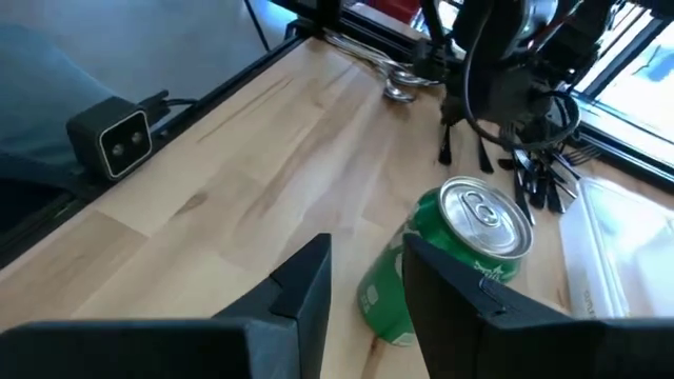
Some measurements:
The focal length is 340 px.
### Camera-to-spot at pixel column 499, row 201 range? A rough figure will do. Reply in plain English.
From the viewpoint of this photo, the spot at pixel column 499, row 201 is 8 in away.

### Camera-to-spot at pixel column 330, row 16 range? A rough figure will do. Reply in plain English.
From the viewpoint of this photo, the spot at pixel column 330, row 16 is 22 in away.

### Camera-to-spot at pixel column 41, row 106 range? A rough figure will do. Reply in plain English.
From the viewpoint of this photo, the spot at pixel column 41, row 106 is 12 in away.

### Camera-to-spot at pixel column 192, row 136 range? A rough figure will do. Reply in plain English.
From the viewpoint of this photo, the spot at pixel column 192, row 136 is 13 in away.

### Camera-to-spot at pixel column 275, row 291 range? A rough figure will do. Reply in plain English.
From the viewpoint of this photo, the spot at pixel column 275, row 291 is 3 in away.

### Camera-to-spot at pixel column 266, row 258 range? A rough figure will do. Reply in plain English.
From the viewpoint of this photo, the spot at pixel column 266, row 258 is 10 in away.

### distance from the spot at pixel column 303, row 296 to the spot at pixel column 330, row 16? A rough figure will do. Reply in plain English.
The distance from the spot at pixel column 303, row 296 to the spot at pixel column 330, row 16 is 23 in.

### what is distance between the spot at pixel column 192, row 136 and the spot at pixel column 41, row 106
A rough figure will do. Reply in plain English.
The estimated distance from the spot at pixel column 41, row 106 to the spot at pixel column 192, row 136 is 6 in.

